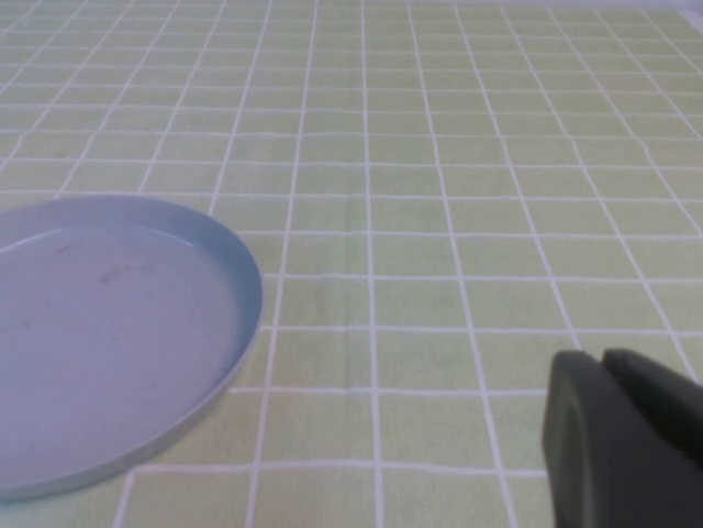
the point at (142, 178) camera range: 451 mm
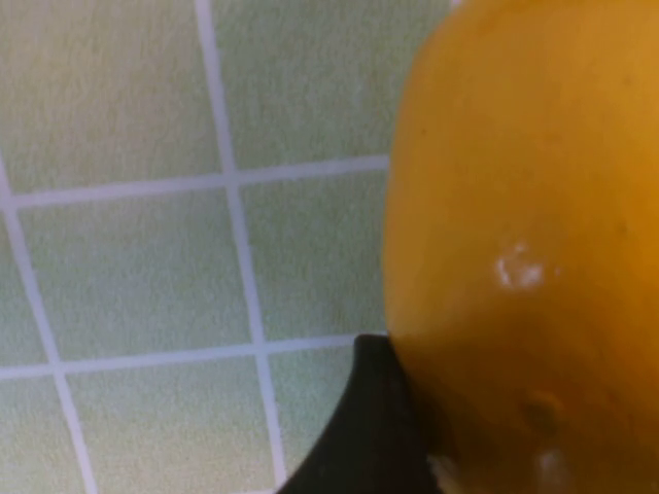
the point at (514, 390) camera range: 85 mm
